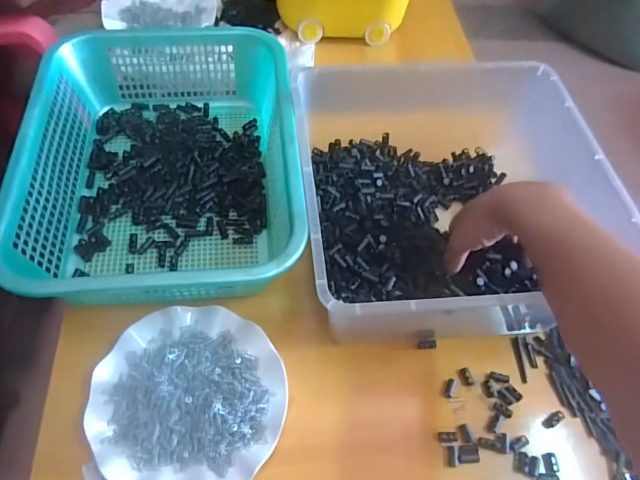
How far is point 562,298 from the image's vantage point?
0.328 m

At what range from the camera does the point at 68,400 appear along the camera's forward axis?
1.375 ft

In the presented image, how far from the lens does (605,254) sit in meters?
0.303

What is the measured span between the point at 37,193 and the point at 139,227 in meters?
0.112

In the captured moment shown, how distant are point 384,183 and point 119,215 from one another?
329mm

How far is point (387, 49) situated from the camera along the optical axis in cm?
79.2

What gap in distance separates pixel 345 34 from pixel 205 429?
64.1 cm

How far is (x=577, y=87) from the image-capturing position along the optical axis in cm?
178.5

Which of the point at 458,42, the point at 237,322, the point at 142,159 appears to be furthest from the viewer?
the point at 458,42

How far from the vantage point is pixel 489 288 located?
48.7cm

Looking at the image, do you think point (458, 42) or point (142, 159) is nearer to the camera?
point (142, 159)

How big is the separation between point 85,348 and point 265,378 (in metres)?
0.202

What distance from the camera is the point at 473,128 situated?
1.987 ft

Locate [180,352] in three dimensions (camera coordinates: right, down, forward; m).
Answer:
(-0.142, 0.115, 0.436)

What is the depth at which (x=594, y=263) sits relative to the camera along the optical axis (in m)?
0.308

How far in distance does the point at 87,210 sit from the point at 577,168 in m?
0.556

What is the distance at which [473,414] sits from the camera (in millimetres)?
447

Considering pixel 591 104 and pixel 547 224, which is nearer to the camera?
pixel 547 224

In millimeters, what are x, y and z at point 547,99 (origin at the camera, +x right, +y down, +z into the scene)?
(254, -154, 530)

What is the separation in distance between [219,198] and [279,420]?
0.919ft

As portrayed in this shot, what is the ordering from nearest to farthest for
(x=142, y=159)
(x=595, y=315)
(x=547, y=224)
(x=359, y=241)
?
(x=595, y=315) → (x=547, y=224) → (x=359, y=241) → (x=142, y=159)

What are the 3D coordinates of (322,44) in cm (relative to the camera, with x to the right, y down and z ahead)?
(0.2, -32.5, 77.7)

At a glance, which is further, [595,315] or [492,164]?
[492,164]
